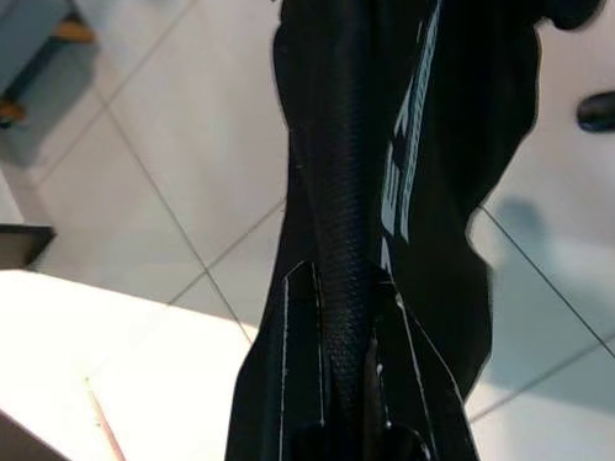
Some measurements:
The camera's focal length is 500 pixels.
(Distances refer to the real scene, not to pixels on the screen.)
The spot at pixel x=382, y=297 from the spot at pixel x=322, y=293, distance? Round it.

1 cm

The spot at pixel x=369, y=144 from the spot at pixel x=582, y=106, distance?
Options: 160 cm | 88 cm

88 cm

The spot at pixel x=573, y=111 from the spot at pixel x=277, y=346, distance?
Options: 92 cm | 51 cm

92 cm

